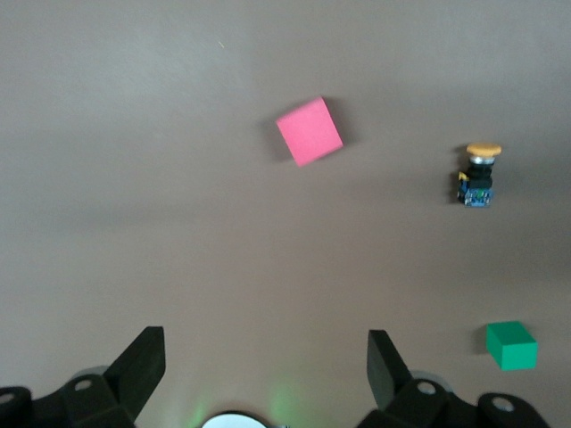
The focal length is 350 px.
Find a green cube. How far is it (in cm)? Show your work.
Position in the image: (512, 347)
Opposite edges: (510, 322), (513, 369)
Size in pixels = √((513 - 510)² + (369 - 322)²) = 47 px
Real size ≈ 6.9 cm
Distance from the camera = focal length · real size / size in pixels = 350 · 6.9 / 47 = 51.4 cm
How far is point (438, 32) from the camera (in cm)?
40.6
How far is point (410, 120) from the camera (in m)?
0.446
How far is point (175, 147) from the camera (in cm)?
47.8
